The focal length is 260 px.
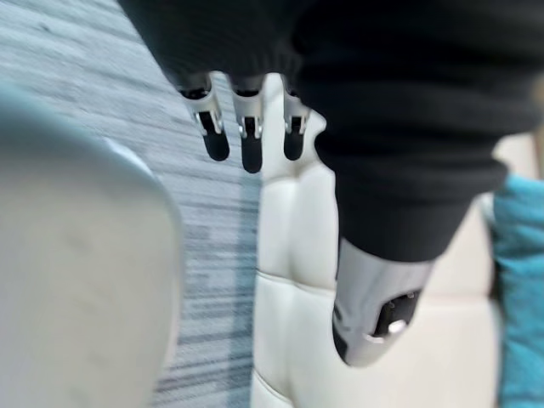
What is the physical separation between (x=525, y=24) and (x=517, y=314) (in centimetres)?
52.5

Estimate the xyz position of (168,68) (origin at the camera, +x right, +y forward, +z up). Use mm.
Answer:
(-38, 87, 48)

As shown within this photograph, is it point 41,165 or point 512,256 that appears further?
point 512,256

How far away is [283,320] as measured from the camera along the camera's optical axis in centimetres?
47.4

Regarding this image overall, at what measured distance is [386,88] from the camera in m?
0.05

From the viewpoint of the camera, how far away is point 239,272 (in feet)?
2.25

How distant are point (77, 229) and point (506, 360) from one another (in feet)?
1.95

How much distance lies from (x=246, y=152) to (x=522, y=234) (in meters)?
0.46

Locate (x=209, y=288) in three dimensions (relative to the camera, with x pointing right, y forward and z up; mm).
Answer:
(-175, 639, -193)

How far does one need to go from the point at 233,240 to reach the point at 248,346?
0.28 meters

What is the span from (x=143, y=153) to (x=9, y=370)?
1.800ft

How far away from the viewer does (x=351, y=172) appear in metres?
0.06

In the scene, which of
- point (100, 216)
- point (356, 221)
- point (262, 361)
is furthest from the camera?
point (262, 361)

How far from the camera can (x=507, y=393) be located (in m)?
0.39

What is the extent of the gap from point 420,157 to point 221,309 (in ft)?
2.19

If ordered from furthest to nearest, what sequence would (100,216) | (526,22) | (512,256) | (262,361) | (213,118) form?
1. (262,361)
2. (512,256)
3. (100,216)
4. (213,118)
5. (526,22)

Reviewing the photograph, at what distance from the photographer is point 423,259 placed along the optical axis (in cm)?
6.9

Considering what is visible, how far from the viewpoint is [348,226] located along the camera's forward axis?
0.07m

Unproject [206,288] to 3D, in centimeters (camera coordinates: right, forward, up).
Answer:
(-18.3, 63.5, -19.2)

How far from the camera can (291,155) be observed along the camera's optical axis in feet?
0.61

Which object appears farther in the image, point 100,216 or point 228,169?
point 228,169

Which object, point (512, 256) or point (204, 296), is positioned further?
point (204, 296)

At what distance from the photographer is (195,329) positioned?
60.6 centimetres
